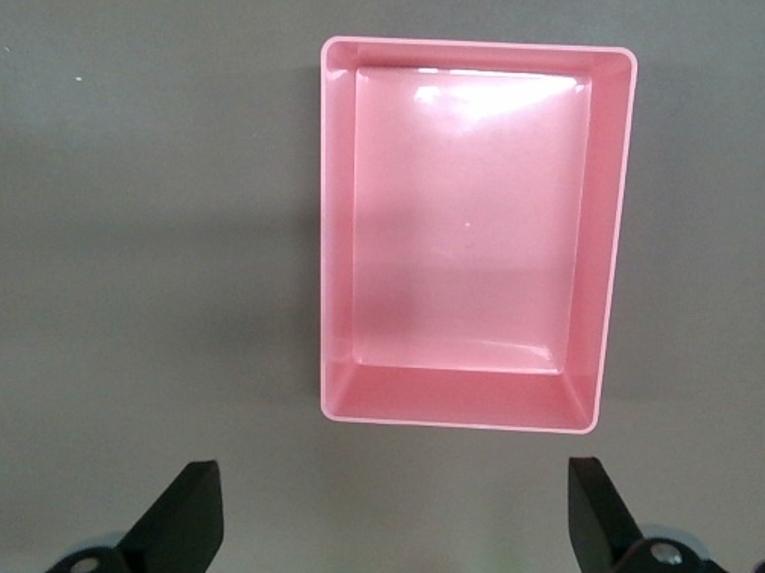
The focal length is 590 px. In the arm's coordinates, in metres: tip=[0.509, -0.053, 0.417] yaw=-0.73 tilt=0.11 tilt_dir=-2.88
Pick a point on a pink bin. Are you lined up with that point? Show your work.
Pink bin: pixel (476, 154)
Spot straight below the gripper: (444, 226)
Gap right in the picture ≈ 0.030 m
Gap up in the picture ≈ 0.070 m
Picture right, in the arm's axes = (cos(yaw), sin(yaw)) = (cos(-0.73), sin(-0.73)) = (0.745, -0.667)
Picture up, in the arm's axes = (-sin(yaw), cos(yaw)) = (0.667, 0.745)
Move = gap right × picture right + gap up × picture up = 0.030 × (0.745, -0.667) + 0.070 × (0.667, 0.745) = (0.069, 0.032) m
New position = tip + move = (0.509, -0.053) + (0.069, 0.032) = (0.578, -0.021) m
Distance to move = √(0.069² + 0.032²) = 0.076 m
Lined up (within 0.02 m)? 0.076 ≥ 0.02, so no
